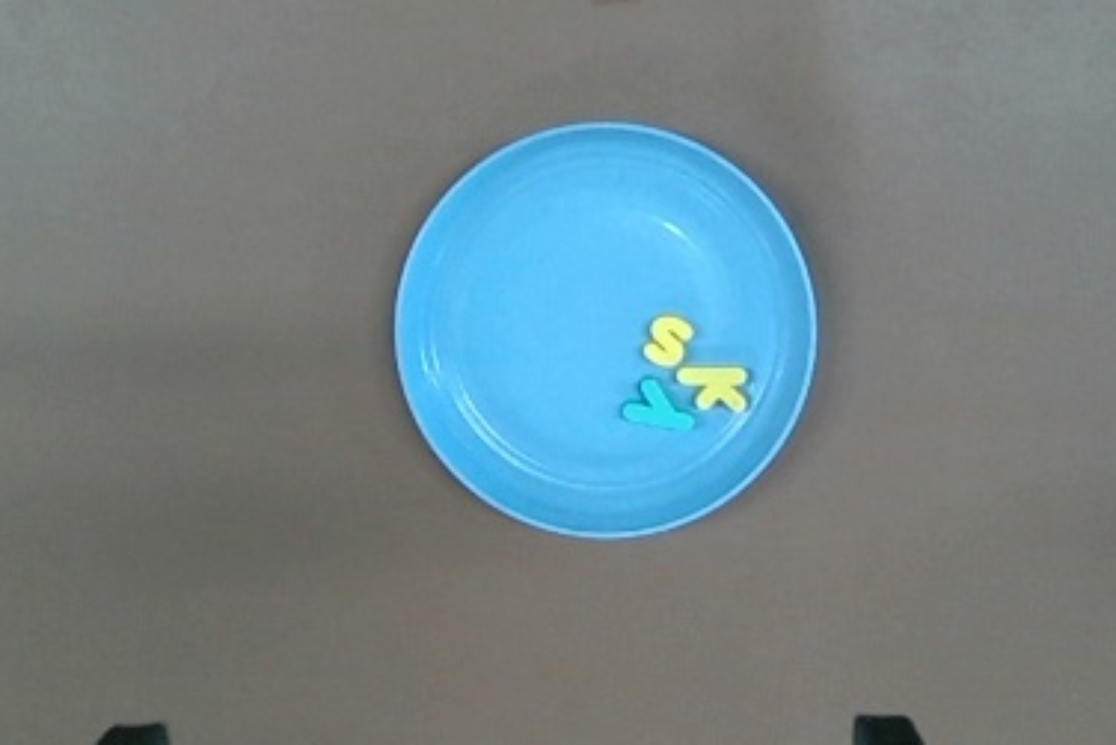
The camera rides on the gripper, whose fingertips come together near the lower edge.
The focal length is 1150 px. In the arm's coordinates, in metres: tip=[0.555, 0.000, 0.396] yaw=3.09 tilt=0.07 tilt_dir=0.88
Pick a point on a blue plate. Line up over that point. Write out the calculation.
Blue plate: at (606, 327)
Spot straight below the gripper: (606, 314)
Error right in the picture ≈ 0.000 m
Error up in the picture ≈ -0.007 m
Picture right, in the arm's axes = (cos(yaw), sin(yaw)) = (cos(3.09), sin(3.09)) = (-0.999, 0.052)
Picture up, in the arm's axes = (-sin(yaw), cos(yaw)) = (-0.052, -0.999)
Move = error right × picture right + error up × picture up = 0.000 × (-0.999, 0.052) + (-0.007) × (-0.052, -0.999) = (0.000, 0.007) m
New position = tip + move = (0.555, 0.000) + (0.000, 0.007) = (0.555, 0.007) m
Distance to move = √(0.000² + 0.007²) = 0.007 m
Lined up to begin with (within 0.02 m)? 0.007 < 0.02, so yes
